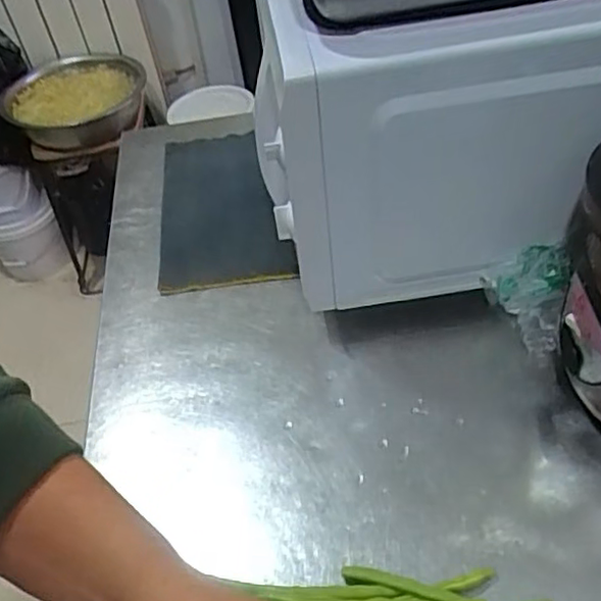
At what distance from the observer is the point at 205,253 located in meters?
0.77

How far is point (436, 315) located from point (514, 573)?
0.27m

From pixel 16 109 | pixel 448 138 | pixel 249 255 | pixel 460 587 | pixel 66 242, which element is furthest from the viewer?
pixel 66 242

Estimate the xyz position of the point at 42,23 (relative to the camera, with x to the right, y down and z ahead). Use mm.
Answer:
(-612, -652, 1597)

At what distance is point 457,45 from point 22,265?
1.66 meters

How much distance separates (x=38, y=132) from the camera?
1534mm

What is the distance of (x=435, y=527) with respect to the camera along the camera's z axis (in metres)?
0.51

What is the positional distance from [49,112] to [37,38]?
200 millimetres

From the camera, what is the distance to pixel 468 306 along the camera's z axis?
0.66 metres

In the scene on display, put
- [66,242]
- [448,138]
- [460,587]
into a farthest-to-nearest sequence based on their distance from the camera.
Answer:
[66,242], [448,138], [460,587]

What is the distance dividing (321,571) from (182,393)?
22.1 cm

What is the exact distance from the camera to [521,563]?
479mm

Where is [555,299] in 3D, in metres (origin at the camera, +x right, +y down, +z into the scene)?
(0.234, 0.000, 0.592)

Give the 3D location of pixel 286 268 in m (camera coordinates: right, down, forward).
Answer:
(-0.016, -0.035, 0.739)

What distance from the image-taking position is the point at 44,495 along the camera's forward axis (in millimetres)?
330

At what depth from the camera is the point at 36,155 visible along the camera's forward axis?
62.84 inches

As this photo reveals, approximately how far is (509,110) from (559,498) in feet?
1.02

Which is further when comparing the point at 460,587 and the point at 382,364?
the point at 382,364

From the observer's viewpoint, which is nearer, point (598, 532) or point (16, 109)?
point (598, 532)

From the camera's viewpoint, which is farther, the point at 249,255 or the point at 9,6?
the point at 9,6

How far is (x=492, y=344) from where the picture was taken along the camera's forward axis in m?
0.64

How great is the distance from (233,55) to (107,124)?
1.267 ft

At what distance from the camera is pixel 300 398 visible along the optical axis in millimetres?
607
